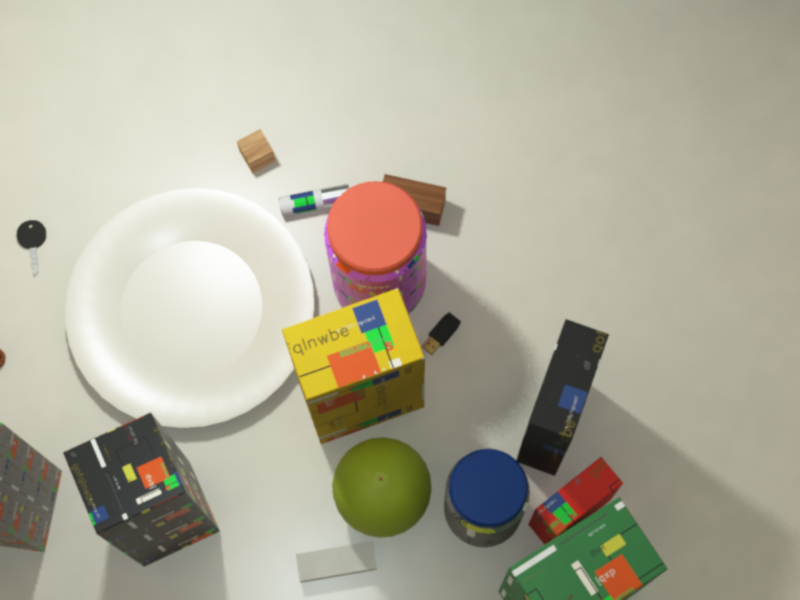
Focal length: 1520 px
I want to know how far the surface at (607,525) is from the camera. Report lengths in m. roughly 1.14 m
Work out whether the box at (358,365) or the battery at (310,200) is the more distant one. the battery
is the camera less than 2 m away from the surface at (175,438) yes
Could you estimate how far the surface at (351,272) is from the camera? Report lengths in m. roughly 1.24 m
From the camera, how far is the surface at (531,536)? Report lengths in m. roughly 1.31 m
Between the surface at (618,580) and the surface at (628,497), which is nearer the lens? the surface at (618,580)
